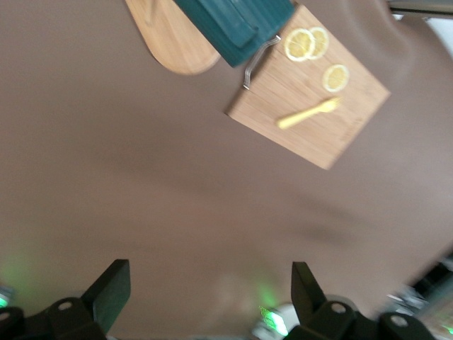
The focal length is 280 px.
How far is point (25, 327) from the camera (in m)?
0.099
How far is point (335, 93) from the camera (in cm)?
60.9
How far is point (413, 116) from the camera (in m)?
0.741
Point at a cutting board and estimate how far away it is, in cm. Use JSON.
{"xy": [287, 86], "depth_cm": 56.2}
